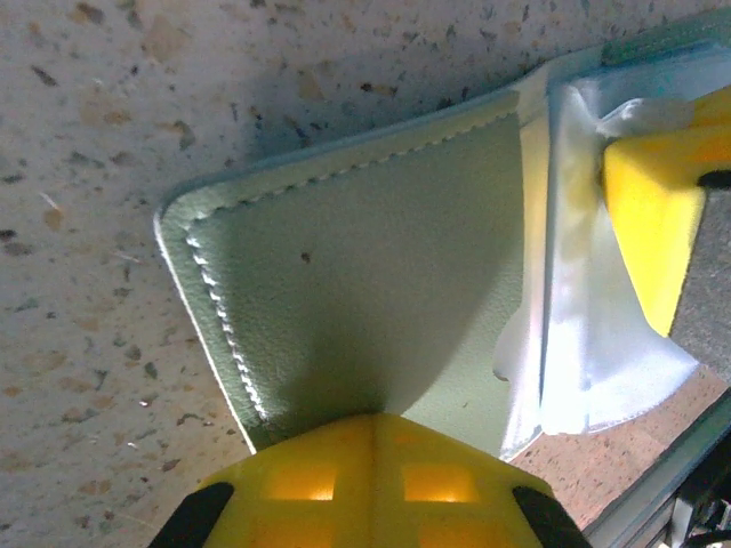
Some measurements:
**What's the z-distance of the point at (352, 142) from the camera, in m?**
approx. 0.065 m

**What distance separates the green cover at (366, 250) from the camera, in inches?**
approx. 2.8 in

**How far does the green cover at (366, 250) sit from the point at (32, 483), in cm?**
approx. 5.9 cm

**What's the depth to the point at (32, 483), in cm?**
approx. 6.3 cm

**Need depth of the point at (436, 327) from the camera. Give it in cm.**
approx. 8.6 cm

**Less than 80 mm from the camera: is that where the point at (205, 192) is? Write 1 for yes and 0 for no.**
1

